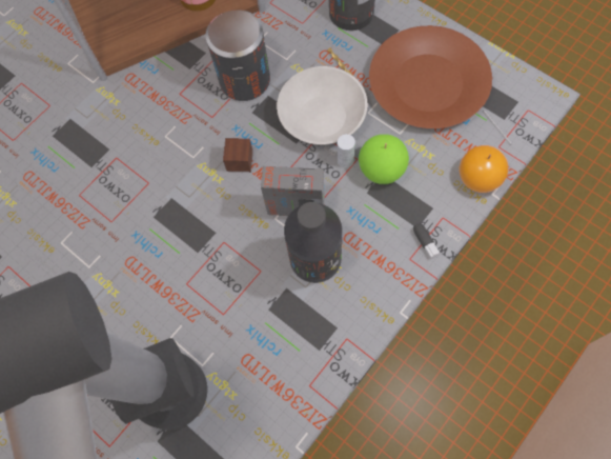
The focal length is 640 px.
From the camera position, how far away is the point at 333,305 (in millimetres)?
795

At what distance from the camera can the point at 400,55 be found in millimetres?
914

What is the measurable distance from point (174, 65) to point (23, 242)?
32.8 centimetres

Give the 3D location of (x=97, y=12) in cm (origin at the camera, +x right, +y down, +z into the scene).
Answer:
(-31.4, -32.7, 96.0)

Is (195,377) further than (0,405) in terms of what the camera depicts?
Yes

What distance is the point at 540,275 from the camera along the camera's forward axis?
1589 mm

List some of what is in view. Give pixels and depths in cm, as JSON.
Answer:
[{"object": "can", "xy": [239, 55], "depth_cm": 80.8}, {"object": "cube", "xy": [238, 155], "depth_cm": 84.0}, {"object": "plate", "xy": [430, 77], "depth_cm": 90.4}, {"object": "plug", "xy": [425, 239], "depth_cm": 80.6}]

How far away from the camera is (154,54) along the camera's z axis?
940 millimetres

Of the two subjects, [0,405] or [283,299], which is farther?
[283,299]

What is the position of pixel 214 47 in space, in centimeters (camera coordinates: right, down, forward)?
(-11.6, -23.0, 81.2)

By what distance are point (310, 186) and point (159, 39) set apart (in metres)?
0.363

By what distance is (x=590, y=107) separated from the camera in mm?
1752

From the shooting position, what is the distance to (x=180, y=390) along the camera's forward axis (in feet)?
2.129

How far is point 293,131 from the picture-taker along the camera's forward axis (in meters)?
0.864

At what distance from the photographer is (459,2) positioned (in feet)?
6.229

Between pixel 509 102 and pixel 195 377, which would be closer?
pixel 195 377

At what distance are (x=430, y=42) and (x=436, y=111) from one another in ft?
0.356

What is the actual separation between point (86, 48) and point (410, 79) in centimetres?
44.7
